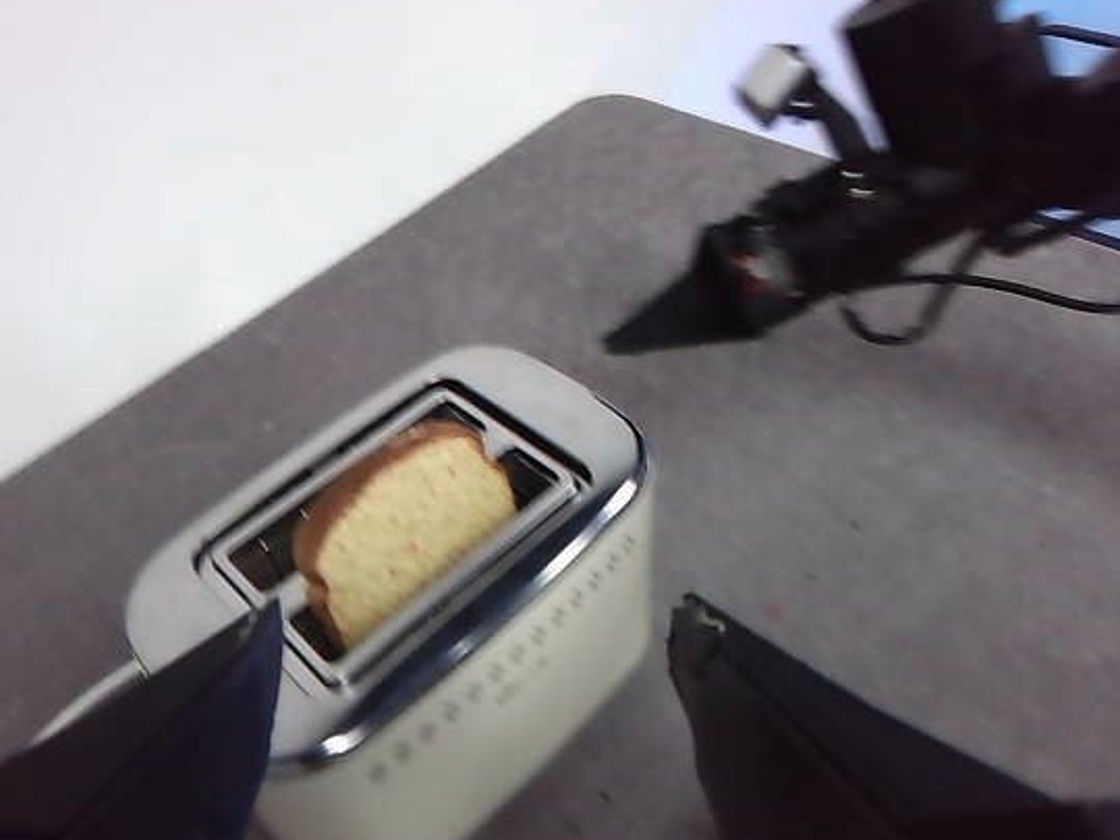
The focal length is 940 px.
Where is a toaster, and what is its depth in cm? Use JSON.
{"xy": [407, 737], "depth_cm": 39.8}
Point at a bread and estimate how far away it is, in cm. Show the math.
Pixel: (426, 498)
Opposite edges: (309, 592), (483, 450)
Apparent size = sqrt((483 - 309)**2 + (592 - 450)**2) = 225 px
Real size ~ 9.9 cm
Distance = focal length * real size / apparent size = 940 * 9.9 / 225 = 41.4 cm
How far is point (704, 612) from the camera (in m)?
0.126
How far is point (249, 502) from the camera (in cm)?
47.2
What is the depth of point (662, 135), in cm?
99.7
